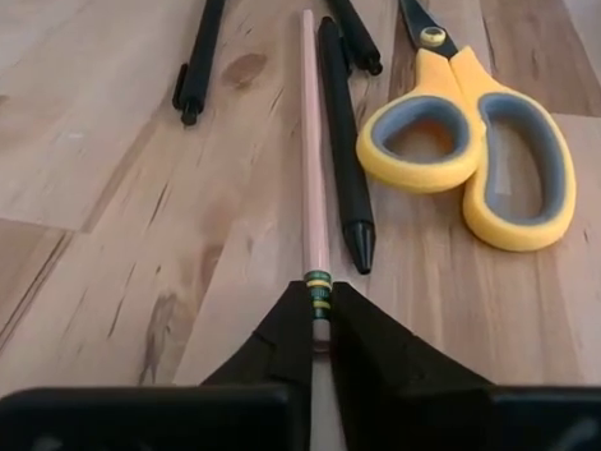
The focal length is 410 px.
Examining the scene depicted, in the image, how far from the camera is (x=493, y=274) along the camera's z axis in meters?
0.119

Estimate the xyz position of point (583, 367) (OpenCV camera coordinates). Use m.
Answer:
(0.068, 0.034, 0.102)

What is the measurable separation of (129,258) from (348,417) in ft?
0.255

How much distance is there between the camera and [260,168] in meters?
0.146

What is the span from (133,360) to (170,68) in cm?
13.8

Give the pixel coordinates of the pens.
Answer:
[342,138]

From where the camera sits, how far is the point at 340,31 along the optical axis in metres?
0.199

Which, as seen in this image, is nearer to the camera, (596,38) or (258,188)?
(258,188)

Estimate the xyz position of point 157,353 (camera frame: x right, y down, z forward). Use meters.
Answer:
(-0.036, 0.032, 0.103)

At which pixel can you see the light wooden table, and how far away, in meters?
[24,188], 0.139 meters

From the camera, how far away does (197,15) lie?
220 mm

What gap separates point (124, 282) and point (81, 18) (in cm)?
17.9

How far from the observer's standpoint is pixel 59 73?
0.186 meters

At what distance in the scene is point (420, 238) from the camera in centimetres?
12.7

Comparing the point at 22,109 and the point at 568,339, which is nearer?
the point at 568,339

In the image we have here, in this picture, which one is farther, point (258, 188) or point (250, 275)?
point (258, 188)

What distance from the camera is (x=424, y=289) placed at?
11.6 centimetres

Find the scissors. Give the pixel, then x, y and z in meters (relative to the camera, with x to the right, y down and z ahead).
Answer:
[481,138], at (0.057, -0.027, 0.133)

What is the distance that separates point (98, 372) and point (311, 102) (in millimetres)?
119

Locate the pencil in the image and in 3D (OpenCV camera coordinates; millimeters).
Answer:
(313, 164), at (4, -21, 141)

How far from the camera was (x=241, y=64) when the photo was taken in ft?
0.621
